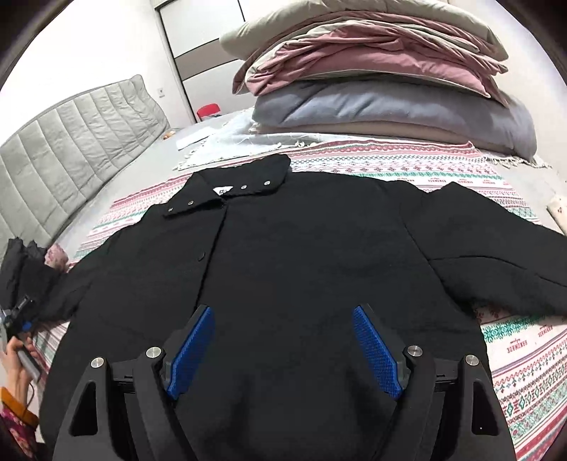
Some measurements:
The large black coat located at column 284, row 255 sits 25.2 centimetres from the camera.
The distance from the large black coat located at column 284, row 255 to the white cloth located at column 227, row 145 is 56.3 centimetres.
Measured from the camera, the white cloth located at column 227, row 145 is 65.6 centimetres away.
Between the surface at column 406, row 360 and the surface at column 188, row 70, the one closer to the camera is the surface at column 406, row 360.
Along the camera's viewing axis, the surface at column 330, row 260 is 23.1 centimetres out.
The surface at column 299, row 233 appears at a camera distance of 27.3 centimetres.
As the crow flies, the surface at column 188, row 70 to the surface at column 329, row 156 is 187.4 centimetres.
